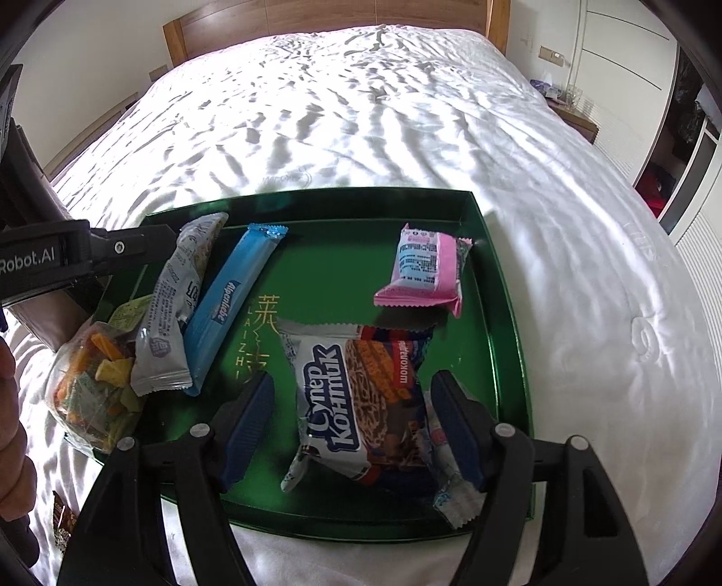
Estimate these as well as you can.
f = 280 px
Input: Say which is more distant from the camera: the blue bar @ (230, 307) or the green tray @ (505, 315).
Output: Farther: the blue bar
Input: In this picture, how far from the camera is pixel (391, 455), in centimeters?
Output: Maybe 10.1 centimeters.
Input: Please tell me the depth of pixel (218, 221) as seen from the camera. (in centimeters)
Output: That's 20.0 centimeters.
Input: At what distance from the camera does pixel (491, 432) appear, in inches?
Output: Roughly 2.8 inches.
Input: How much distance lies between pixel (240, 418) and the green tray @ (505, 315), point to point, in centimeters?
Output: Roughly 13.9 centimeters.
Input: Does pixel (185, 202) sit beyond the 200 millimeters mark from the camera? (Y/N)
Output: Y
